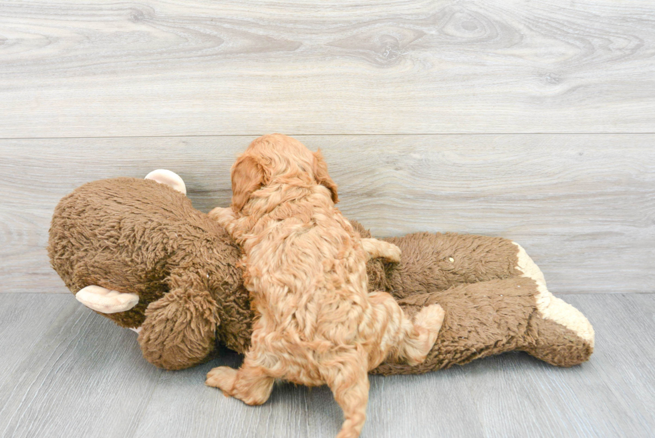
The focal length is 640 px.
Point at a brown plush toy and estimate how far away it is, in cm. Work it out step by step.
Position in the image: (212, 305)
Endpoints: (48, 249), (589, 325)
Apparent span = sqrt((589 - 48)**2 + (325 - 249)**2) = 546 px
Real span ~ 55.0 cm
Distance from the camera = focal length * real span / apparent span = 640 * 55.0 / 546 = 64.5 cm
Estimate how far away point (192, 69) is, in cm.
70.4
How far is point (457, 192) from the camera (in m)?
0.759
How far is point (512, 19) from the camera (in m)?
0.689
